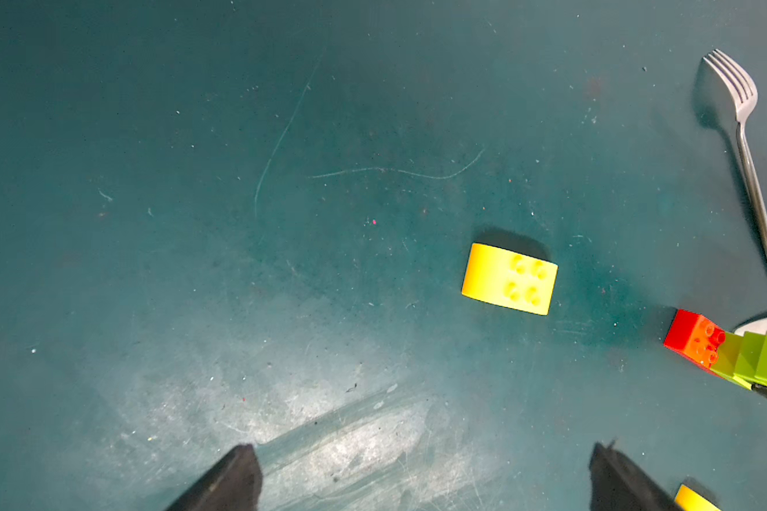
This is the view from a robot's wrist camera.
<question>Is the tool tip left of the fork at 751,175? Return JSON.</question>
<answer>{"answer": true}</answer>
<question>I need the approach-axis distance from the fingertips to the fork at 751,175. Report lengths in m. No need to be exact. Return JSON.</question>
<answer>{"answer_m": 0.26}</answer>
